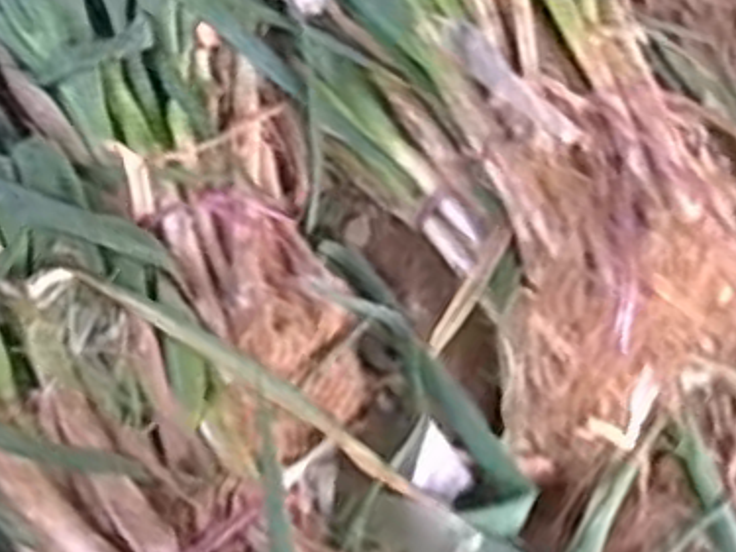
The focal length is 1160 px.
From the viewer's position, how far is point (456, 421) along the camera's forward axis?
1.045 metres

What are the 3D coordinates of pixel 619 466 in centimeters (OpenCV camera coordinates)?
(21.2, 16.0, 105.1)

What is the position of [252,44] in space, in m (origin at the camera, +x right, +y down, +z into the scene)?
(-0.118, -0.238, 1.168)

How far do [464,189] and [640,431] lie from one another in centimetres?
26.5

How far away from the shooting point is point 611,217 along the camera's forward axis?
3.414ft

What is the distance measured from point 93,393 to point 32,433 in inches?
2.15

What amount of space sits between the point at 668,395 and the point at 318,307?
326mm

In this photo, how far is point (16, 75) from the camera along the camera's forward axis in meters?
1.116

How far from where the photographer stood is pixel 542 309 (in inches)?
40.87

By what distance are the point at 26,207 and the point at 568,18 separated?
0.535 metres

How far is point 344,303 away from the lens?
3.434 ft

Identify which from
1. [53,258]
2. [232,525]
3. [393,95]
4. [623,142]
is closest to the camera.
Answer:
[232,525]

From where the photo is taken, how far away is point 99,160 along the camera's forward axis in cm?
104.4

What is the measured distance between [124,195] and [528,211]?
0.362m

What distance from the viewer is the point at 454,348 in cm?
109.5

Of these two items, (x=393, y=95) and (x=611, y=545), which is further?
(x=393, y=95)

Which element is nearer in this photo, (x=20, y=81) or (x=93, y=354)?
(x=93, y=354)

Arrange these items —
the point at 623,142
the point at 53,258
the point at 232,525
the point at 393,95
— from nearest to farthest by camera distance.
the point at 232,525
the point at 53,258
the point at 623,142
the point at 393,95

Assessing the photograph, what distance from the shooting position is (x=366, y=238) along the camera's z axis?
1172 mm

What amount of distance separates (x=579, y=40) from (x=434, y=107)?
15.2 centimetres

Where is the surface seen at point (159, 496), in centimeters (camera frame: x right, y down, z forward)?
(-15.5, 16.2, 86.6)

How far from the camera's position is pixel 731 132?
133.8 cm

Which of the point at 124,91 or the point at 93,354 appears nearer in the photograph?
the point at 93,354
